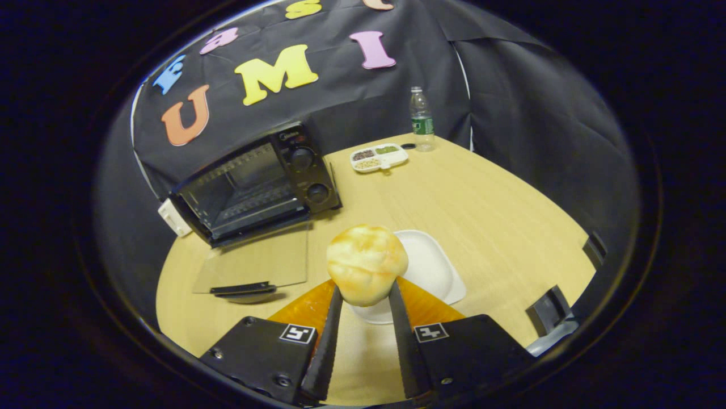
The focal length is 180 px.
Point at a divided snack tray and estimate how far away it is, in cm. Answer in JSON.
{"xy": [379, 158], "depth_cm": 47.6}
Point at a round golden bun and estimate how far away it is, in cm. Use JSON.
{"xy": [367, 264], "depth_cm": 13.2}
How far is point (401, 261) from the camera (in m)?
0.15
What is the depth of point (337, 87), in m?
0.63
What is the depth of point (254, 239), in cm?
34.8
